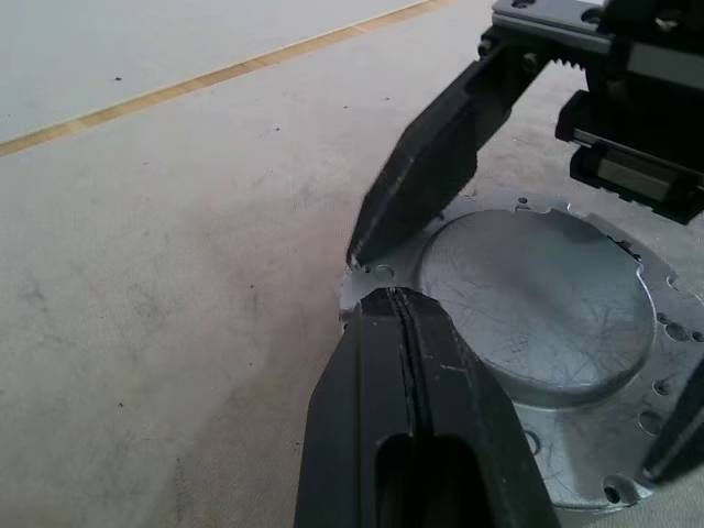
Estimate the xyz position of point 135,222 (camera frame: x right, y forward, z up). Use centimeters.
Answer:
(-8.3, 16.6, 1.6)

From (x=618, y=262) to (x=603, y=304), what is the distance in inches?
0.63

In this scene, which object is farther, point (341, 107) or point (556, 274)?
point (341, 107)

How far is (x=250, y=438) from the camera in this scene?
114 mm

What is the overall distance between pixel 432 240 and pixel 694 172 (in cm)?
6.6

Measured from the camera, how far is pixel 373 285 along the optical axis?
4.70 inches

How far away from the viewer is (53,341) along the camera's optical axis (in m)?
0.13

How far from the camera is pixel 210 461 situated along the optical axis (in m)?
0.11

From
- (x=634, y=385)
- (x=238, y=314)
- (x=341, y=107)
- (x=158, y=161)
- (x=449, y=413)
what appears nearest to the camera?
(x=449, y=413)

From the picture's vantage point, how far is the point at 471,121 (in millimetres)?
119

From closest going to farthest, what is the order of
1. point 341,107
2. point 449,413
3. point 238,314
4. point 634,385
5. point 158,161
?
1. point 449,413
2. point 634,385
3. point 238,314
4. point 158,161
5. point 341,107

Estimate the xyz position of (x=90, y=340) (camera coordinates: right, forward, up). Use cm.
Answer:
(-8.0, 13.1, -2.3)

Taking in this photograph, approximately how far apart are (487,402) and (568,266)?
0.07 m

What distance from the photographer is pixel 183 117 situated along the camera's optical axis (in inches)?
8.65

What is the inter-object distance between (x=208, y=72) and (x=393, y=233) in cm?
19.6

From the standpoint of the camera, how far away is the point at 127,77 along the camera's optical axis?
0.24 meters

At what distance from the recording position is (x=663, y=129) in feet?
0.36

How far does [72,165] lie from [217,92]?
0.283 feet

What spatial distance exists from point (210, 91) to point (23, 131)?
92mm

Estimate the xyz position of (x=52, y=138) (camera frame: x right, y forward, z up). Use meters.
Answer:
(-0.141, 0.202, 0.060)

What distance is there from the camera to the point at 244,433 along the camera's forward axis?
0.376ft

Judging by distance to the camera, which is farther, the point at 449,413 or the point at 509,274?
the point at 509,274

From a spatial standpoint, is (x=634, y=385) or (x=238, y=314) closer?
(x=634, y=385)
